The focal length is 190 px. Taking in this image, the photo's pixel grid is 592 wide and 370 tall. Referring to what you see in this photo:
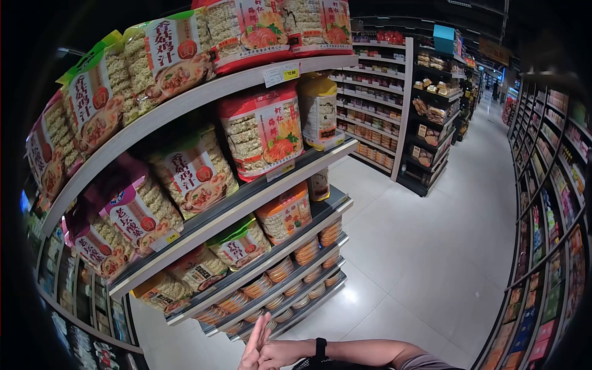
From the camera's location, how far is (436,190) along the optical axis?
214.0 centimetres

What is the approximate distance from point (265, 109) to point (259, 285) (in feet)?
2.413

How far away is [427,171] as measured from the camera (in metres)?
1.931

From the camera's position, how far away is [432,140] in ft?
5.446

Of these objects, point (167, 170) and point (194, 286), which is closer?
point (167, 170)

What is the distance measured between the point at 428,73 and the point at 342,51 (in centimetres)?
170.0

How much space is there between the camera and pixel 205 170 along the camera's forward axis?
41.0cm

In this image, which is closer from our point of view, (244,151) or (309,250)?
(244,151)

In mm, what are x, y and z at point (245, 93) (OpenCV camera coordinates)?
(-143, -210, 355)

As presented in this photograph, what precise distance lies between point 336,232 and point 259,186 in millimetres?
602

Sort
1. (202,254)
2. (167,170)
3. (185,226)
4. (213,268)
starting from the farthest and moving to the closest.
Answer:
(213,268), (202,254), (185,226), (167,170)

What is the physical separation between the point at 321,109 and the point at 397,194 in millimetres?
1990

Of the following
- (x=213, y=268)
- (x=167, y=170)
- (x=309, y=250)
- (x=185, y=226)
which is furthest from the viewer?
(x=309, y=250)

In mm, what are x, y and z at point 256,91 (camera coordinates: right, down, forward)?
(-122, -222, 369)

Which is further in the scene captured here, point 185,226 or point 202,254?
point 202,254

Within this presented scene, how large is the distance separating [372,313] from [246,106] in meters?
1.669

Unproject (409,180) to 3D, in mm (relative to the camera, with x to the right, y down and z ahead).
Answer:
(1267, -151, 2248)

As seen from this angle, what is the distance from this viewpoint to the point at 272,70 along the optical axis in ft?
1.072

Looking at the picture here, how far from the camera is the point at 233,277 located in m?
0.613

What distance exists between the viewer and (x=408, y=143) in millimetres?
1971

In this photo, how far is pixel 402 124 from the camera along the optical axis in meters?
1.845

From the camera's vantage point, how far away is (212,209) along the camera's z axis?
46.0cm

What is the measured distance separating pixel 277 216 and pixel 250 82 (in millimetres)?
420
